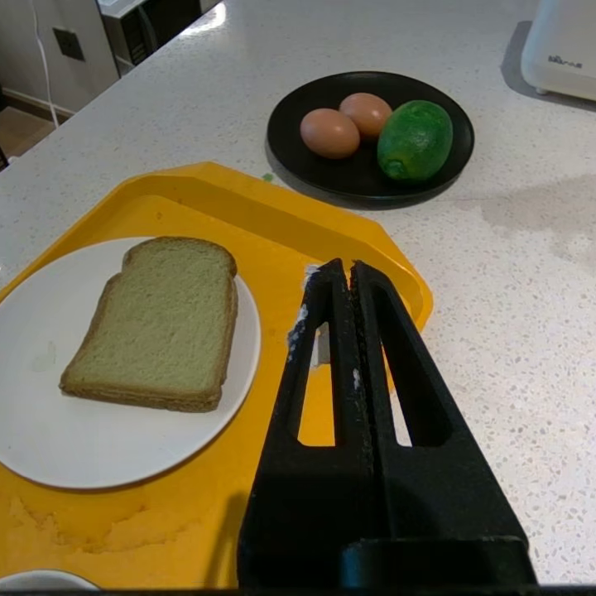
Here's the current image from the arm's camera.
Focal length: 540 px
To grasp the bread @ (151, 357), the gripper must open about 0.104 m.
In camera coordinates, the black plate @ (350, 176) has a depth of 0.508 m.
The depth of the white plate @ (78, 444) is 0.348 m.
